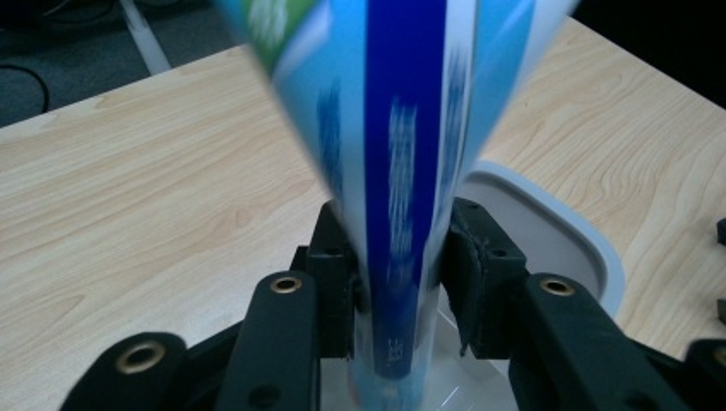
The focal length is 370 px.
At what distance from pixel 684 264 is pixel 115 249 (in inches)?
15.16

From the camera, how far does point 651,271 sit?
0.25 m

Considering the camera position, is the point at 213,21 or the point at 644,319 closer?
the point at 644,319

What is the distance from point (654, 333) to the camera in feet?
0.75

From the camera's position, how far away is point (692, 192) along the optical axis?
29.0 centimetres

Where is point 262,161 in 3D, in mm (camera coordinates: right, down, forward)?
(-77, -34, 285)

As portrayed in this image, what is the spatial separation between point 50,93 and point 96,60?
18.7cm

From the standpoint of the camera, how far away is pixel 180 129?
0.30 meters

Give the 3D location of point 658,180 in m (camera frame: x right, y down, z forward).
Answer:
(0.236, -0.020, 0.294)

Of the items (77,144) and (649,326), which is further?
(77,144)

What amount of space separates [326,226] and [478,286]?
1.46 inches

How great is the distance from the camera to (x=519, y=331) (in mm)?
74

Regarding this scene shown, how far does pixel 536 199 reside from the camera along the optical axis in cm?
13.8

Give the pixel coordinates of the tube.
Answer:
(403, 172)

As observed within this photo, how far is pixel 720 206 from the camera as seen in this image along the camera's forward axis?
284 mm

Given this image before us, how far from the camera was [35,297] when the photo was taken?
0.732ft

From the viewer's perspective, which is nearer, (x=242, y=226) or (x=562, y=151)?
(x=242, y=226)

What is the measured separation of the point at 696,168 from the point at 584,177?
99 millimetres
